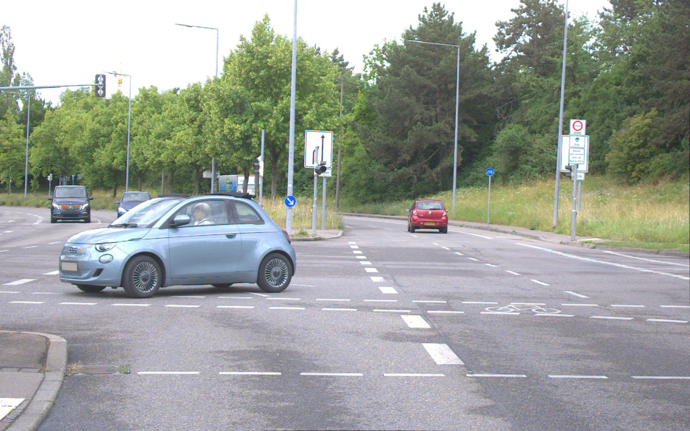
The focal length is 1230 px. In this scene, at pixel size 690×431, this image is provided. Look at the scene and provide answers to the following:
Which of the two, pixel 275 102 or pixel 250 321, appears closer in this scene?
pixel 250 321

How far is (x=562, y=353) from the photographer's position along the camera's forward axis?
12.0 metres

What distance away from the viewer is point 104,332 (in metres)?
13.0

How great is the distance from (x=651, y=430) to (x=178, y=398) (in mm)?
3420

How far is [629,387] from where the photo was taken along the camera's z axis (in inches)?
393

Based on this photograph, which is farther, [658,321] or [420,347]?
[658,321]

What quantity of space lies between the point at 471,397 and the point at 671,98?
6591 centimetres

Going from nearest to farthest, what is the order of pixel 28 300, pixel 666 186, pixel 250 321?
1. pixel 250 321
2. pixel 28 300
3. pixel 666 186

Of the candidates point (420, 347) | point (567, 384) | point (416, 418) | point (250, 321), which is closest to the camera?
point (416, 418)

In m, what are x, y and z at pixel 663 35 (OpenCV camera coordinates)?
(18.78, -10.24, 72.15)

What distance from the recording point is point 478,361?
1137 centimetres

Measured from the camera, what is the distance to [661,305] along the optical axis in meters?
17.9

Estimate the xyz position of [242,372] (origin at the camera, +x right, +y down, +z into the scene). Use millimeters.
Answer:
(-843, 1353, 10384)

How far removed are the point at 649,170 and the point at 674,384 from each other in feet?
207

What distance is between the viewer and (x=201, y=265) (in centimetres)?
1812

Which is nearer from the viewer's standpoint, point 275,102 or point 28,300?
point 28,300

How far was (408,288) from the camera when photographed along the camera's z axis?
2073 cm

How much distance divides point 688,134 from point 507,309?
57.1 meters

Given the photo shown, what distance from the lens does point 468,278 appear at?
23.9 metres

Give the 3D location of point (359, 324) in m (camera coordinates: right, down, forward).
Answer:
(0.20, 1.31, 14.42)

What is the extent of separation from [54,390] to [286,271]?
9.88 m

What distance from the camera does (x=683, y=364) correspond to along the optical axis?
11.3m

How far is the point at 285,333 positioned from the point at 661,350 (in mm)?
3904
